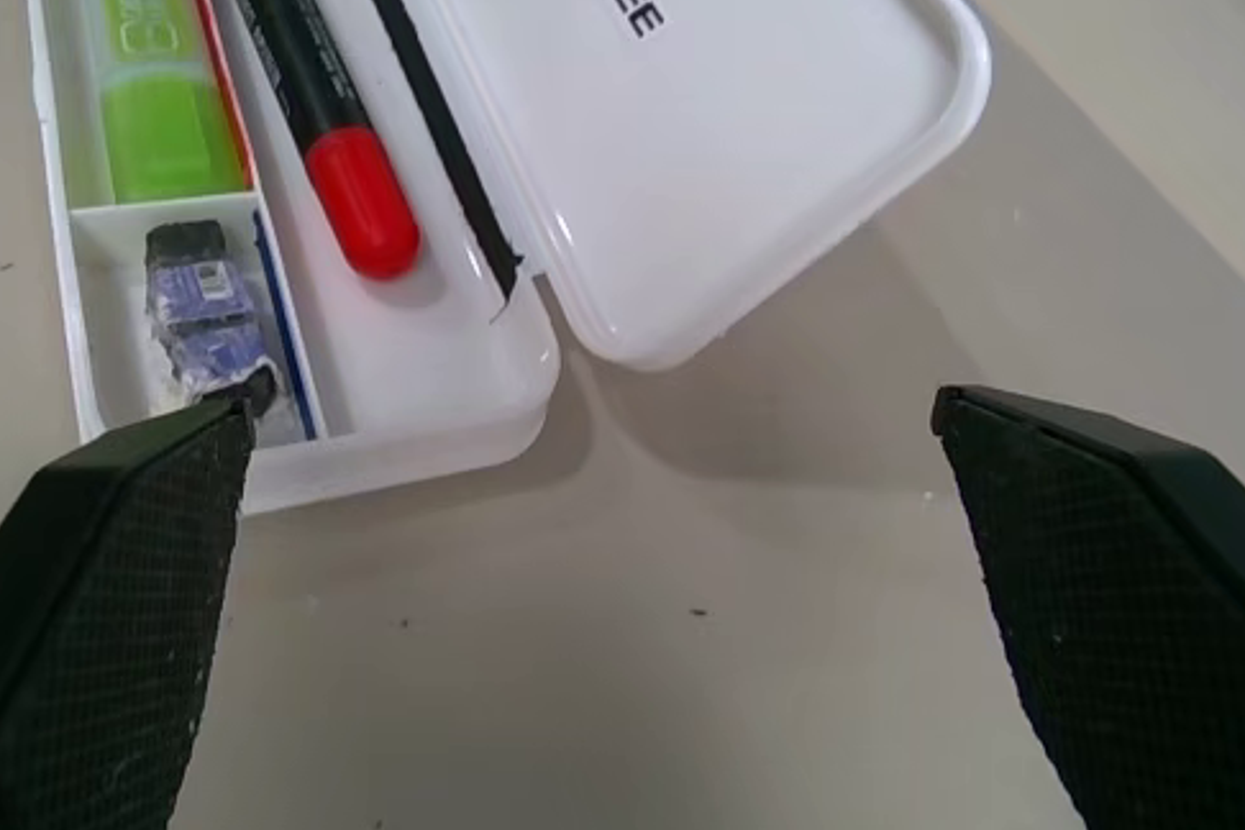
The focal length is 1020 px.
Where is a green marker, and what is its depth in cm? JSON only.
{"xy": [167, 142], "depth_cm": 20.4}
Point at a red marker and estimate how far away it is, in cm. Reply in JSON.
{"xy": [357, 183], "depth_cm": 20.8}
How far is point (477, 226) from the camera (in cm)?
22.0
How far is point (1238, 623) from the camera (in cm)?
6.1
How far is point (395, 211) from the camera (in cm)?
20.6
